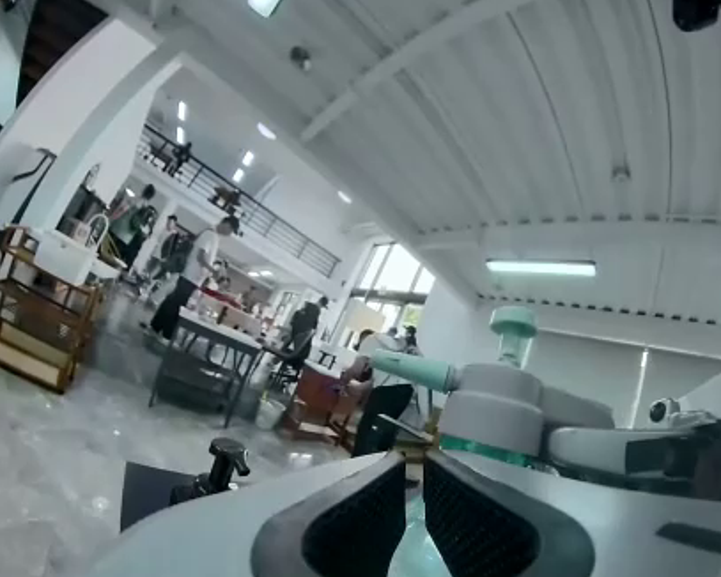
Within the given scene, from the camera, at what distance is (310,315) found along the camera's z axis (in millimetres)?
3220

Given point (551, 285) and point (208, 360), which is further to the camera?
point (551, 285)

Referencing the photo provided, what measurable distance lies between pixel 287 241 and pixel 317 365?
2.898 meters

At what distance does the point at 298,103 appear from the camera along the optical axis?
2.403 m

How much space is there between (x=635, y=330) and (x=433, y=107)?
3740mm

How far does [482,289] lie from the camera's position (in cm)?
426.0

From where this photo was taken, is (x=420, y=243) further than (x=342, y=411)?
Yes

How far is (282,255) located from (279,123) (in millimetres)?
2790

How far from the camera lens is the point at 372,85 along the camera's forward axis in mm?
1718

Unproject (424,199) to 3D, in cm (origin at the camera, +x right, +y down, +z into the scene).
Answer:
(69.9, -102.7, 293.1)

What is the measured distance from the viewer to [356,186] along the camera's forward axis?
2988mm

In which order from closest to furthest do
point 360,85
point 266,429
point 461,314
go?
1. point 360,85
2. point 266,429
3. point 461,314

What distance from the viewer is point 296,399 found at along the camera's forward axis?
2.597 meters

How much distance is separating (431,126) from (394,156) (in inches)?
23.56

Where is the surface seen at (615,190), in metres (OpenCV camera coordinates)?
(1.909, -0.830, 1.468)

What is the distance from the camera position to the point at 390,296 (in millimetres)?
4636

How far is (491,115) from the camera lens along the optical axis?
1.630m

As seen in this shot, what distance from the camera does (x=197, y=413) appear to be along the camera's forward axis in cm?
206.0

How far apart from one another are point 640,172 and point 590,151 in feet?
1.332

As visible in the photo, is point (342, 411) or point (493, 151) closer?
point (493, 151)

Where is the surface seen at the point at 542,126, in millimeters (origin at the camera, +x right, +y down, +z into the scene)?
(1200, -1166, 1460)

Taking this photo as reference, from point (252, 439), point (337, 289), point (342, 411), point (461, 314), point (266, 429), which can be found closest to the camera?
point (252, 439)

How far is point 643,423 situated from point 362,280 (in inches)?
197.49
